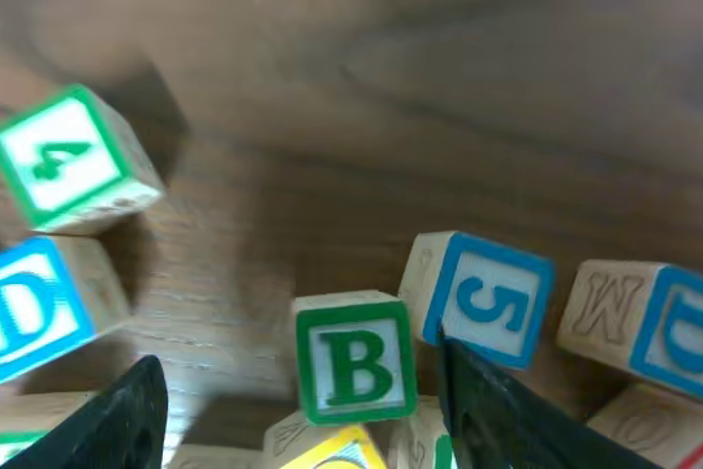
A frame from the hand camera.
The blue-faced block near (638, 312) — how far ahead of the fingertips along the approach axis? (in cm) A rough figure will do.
Depth-wise, along the approach, the blue-faced block near (638, 312) lies in front of the fingers by 2 cm.

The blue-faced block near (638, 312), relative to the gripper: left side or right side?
From the hand's current position, the blue-faced block near (638, 312) is to the right.

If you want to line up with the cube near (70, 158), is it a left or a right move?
In this image, the cube near (70, 158) sits on the gripper's left.

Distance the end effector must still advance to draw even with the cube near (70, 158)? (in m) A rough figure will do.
The remaining forward travel before the fingers are even with the cube near (70, 158) is 0.04 m.

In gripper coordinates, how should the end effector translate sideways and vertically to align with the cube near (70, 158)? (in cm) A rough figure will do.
To line the gripper up with the cube near (70, 158) in its own frame, it should move 6 cm to the left and 4 cm up.

